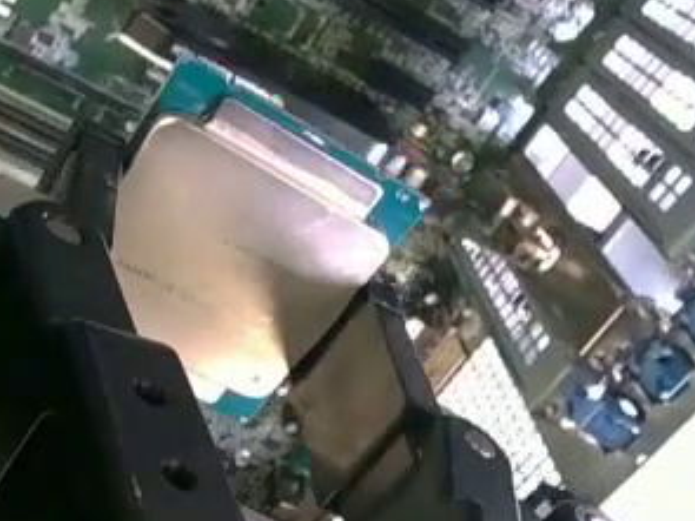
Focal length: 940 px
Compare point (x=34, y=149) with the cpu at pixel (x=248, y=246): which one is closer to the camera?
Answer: the cpu at pixel (x=248, y=246)
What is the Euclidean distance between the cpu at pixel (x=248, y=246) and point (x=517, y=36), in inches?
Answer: 9.2 in
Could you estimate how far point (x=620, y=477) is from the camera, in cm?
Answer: 27.7 cm
